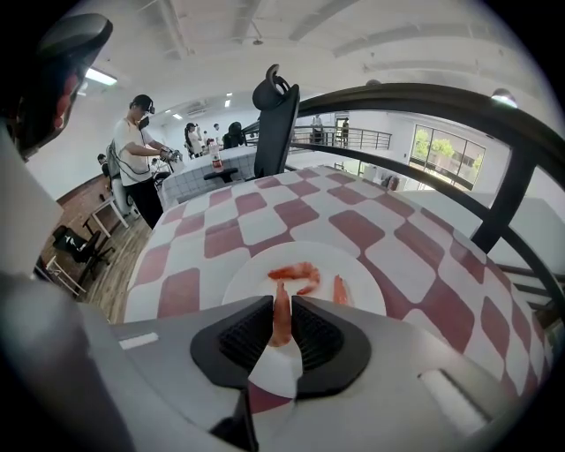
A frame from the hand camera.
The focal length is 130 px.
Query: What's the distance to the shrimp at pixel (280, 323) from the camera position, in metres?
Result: approx. 0.097 m
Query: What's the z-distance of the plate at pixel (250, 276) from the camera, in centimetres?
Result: approx. 14.1 cm
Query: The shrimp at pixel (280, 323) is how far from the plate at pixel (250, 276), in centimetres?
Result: approx. 6.1 cm
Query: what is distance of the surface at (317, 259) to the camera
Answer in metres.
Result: approx. 0.149 m
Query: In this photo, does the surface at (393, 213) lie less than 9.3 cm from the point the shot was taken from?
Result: no
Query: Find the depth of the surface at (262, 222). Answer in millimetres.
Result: approx. 230 mm
